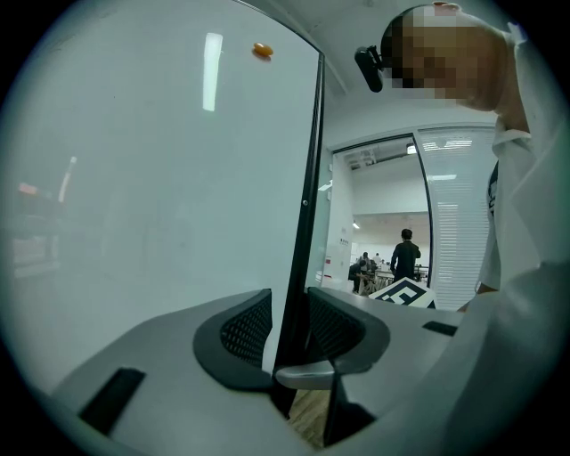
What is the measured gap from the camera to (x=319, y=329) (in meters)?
0.087

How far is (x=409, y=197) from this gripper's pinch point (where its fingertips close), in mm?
2626

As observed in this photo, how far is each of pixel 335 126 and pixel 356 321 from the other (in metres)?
1.870

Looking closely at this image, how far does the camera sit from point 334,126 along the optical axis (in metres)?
1.361

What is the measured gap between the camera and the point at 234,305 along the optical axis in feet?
0.246

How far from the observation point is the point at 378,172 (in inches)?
84.06

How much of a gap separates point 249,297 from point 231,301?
0.014 metres

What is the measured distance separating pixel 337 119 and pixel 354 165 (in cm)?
121.7

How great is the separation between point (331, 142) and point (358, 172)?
1.400m

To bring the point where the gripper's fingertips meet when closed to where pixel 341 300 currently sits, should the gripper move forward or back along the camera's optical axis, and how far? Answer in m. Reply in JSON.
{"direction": "back", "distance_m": 0.031}

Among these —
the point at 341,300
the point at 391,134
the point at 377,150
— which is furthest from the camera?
the point at 377,150

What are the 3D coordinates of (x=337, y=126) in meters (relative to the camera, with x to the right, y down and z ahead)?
(0.629, -1.156, 1.330)

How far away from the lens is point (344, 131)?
1269 millimetres

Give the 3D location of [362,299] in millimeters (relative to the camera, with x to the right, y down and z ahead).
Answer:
(52, 51, 77)

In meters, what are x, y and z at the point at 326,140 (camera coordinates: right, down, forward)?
(0.490, -0.993, 1.400)

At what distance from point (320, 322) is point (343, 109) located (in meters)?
2.084

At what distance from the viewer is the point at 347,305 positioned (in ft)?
0.234

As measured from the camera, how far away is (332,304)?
77 millimetres

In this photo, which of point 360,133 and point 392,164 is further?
point 392,164

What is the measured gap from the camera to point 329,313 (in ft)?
0.253

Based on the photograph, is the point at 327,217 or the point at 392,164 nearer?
the point at 327,217

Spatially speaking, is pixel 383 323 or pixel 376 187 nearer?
pixel 383 323

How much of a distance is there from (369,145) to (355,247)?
2148 millimetres

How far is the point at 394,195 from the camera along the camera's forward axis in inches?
74.65

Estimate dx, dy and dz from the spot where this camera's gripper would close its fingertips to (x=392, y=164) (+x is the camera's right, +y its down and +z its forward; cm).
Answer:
(194.9, -114.9, 184.1)

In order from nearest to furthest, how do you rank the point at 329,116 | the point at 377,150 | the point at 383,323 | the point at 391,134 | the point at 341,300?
the point at 383,323
the point at 341,300
the point at 391,134
the point at 329,116
the point at 377,150
